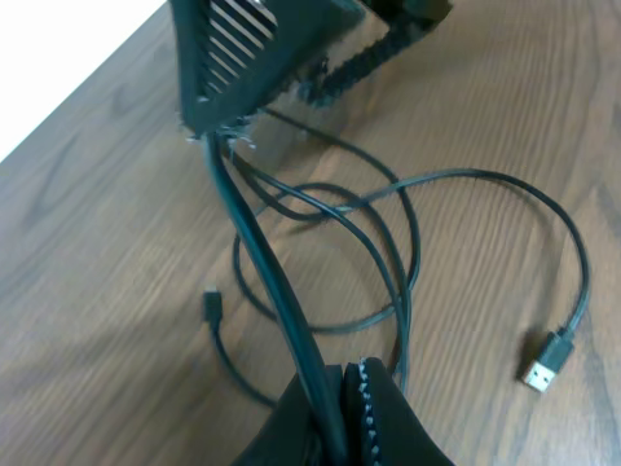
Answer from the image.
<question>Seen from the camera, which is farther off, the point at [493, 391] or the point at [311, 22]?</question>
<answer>the point at [493, 391]</answer>
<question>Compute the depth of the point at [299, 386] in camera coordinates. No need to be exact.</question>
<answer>approximately 8 cm</answer>
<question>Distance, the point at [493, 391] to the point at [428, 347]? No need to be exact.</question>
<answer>approximately 4 cm</answer>
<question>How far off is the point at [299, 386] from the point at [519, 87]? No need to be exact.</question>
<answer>approximately 34 cm</answer>
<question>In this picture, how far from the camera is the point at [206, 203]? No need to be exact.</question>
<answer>approximately 35 cm</answer>
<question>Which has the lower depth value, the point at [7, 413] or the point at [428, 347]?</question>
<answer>the point at [428, 347]</answer>
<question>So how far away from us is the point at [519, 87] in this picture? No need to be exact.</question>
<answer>approximately 33 cm</answer>
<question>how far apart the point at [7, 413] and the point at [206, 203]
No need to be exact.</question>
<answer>approximately 19 cm</answer>
